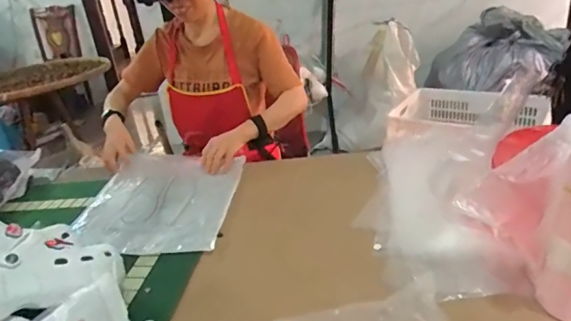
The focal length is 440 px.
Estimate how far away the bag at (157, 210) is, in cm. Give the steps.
Opposite edges: (73, 222), (221, 226)
Actual span ~ 33.2 cm
Span in pixels = sqrt((221 - 73)**2 + (226 - 222)**2) = 148 px
Depth = focal length * actual span / span in pixels = 440 * 33.2 / 148 = 98.7 cm
